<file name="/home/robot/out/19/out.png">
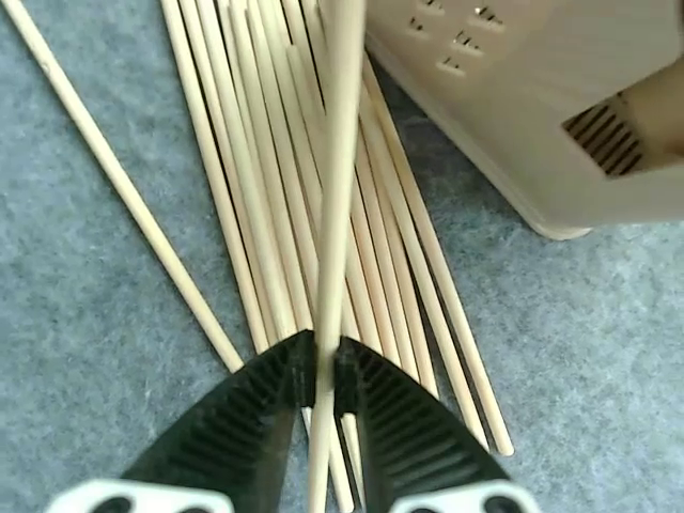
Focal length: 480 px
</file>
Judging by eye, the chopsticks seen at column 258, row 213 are 18 cm from the camera.
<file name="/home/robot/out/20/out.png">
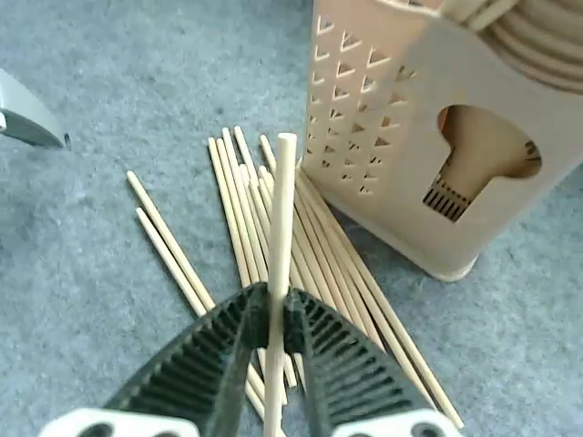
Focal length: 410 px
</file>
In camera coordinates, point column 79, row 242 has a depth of 27 cm.
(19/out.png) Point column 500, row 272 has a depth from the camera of 19 cm.
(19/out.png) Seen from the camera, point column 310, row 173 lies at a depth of 18 cm.
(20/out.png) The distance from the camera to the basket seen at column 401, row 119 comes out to 21 cm.
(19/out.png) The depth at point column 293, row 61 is 18 cm.
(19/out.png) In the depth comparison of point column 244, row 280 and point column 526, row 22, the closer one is point column 526, row 22.
